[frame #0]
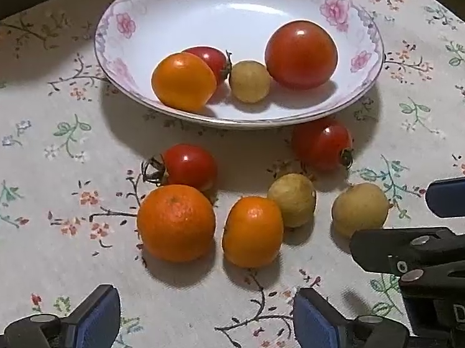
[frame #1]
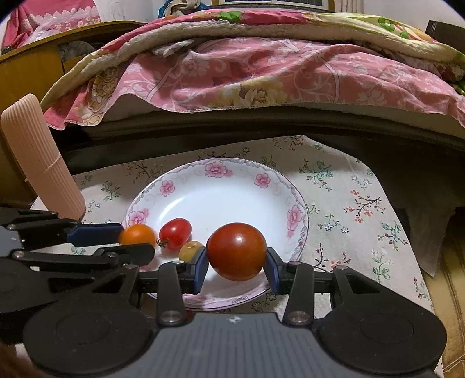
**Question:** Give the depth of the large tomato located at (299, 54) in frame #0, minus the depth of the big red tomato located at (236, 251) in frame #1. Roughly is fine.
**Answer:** 13 cm.

